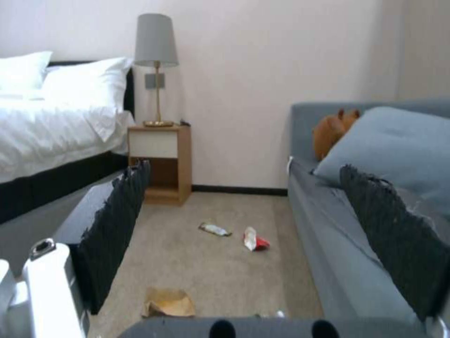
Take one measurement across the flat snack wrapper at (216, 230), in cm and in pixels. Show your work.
True size ≈ 20.2 cm
Edge pixels: (200, 224), (230, 235)
Size in the image = sqrt((230 - 200)^2 + (235 - 224)^2) = 32 px
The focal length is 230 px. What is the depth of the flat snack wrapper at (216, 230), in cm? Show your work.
Distance from the camera = focal length * true size / size in the image = 230 * 20.2 / 32 = 145.2 cm
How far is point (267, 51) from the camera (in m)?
1.800
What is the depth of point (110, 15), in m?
1.928
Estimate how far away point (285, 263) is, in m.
1.095
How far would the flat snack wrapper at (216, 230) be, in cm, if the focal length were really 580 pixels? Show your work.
Distance from the camera = focal length * true size / size in the image = 580 * 20.2 / 32 = 366.1 cm
